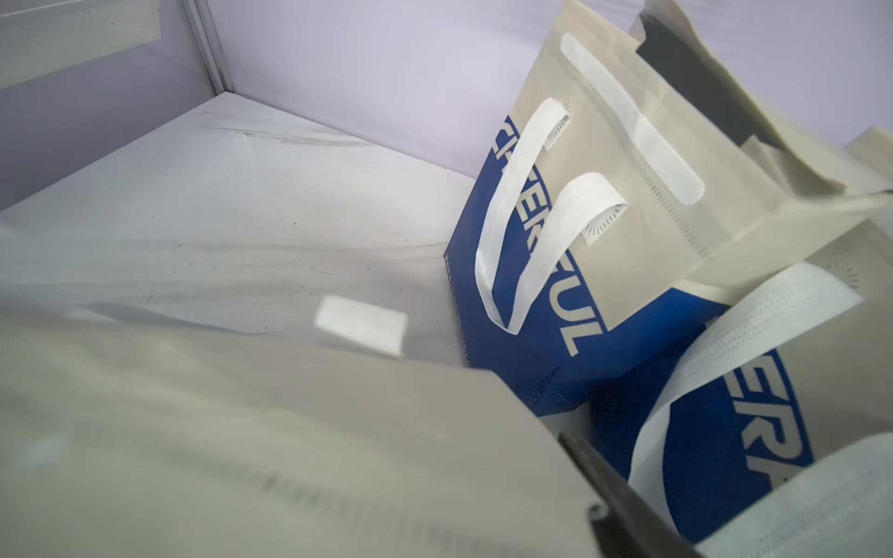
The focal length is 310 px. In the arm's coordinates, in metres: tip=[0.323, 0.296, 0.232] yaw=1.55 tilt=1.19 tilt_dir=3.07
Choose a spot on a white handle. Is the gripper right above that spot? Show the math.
White handle: pixel (804, 295)
Going straight down, the gripper lands at: (406, 524)
Offset right in the image ~ 0.160 m
Offset up in the image ~ 0.061 m
Image right, in the arm's axes = (cos(yaw), sin(yaw)) = (cos(1.55), sin(1.55)) = (0.021, 1.000)
Image up, in the arm's axes = (-sin(yaw), cos(yaw)) = (-1.000, 0.021)
Move = offset right * image right + offset up * image up = 0.160 * (0.021, 1.000) + 0.061 * (-1.000, 0.021) = (-0.058, 0.161) m
Goal = tip + move = (0.323, 0.296) + (-0.058, 0.161) = (0.265, 0.457) m
Distance to move = sqrt((-0.058)**2 + 0.161**2) = 0.171 m
Lined up (within 0.02 m)? 0.171 >= 0.02, so no
